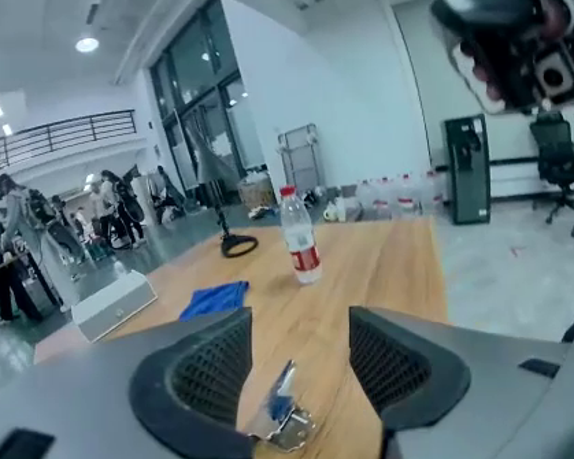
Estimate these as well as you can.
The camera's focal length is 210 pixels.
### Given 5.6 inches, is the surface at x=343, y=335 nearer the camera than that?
nope

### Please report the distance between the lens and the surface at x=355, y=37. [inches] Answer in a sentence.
The distance from the camera to the surface at x=355, y=37 is 71.2 inches.

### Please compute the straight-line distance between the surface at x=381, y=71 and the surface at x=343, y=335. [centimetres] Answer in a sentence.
Measured in 3D, the distance from the surface at x=381, y=71 to the surface at x=343, y=335 is 274.0 centimetres.

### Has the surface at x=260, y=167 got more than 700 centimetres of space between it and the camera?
nope

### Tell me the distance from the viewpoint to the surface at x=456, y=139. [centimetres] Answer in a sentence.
The camera is separated from the surface at x=456, y=139 by 152.4 centimetres.

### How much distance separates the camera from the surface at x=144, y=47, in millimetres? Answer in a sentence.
From the viewpoint of this photo, the surface at x=144, y=47 is 3159 millimetres away.

